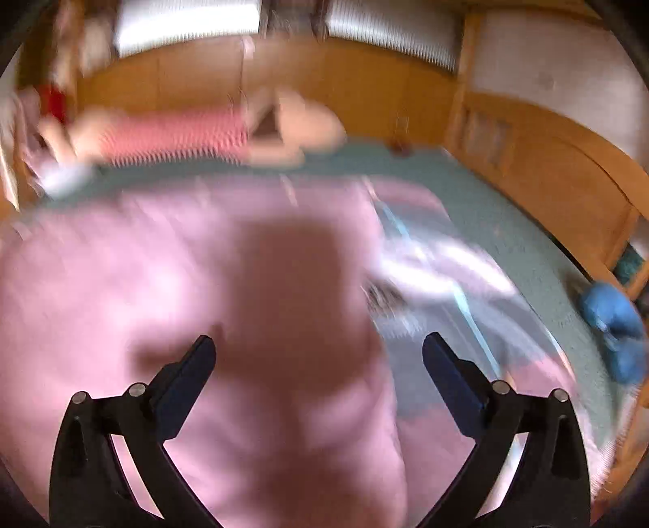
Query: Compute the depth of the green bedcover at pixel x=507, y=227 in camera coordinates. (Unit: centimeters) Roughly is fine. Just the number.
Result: 56
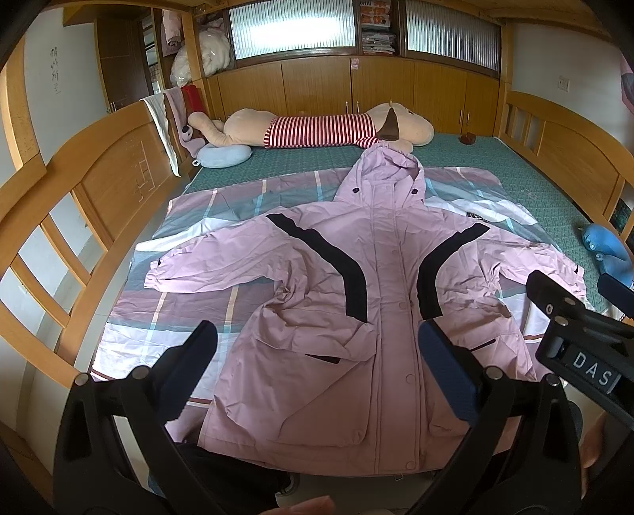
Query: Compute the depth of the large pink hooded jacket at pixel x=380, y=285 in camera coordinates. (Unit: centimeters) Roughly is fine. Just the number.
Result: 49
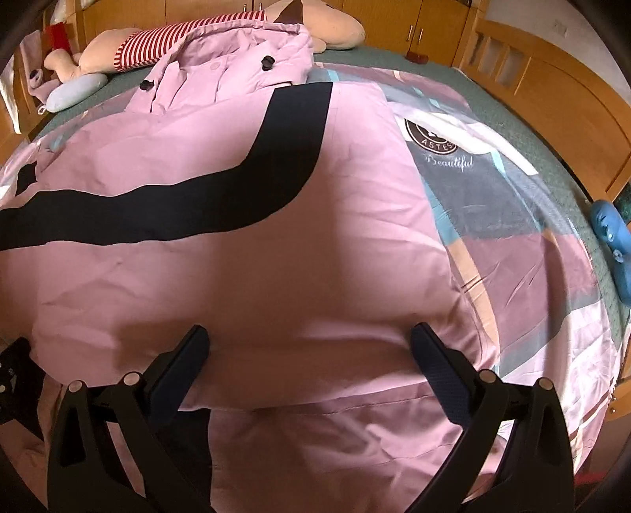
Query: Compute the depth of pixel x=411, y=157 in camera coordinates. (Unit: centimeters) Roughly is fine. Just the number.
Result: 16
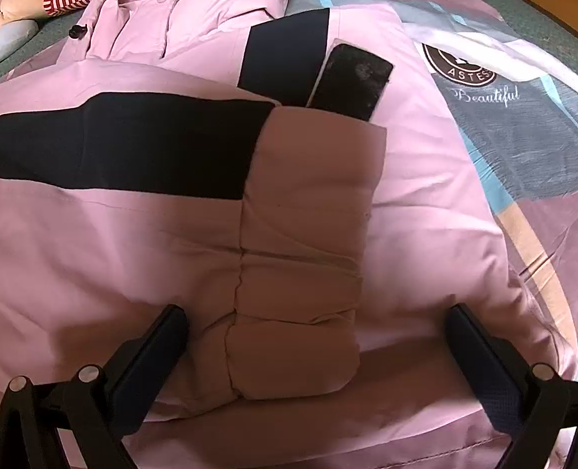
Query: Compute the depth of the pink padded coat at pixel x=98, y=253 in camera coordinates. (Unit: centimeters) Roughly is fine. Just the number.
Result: 11
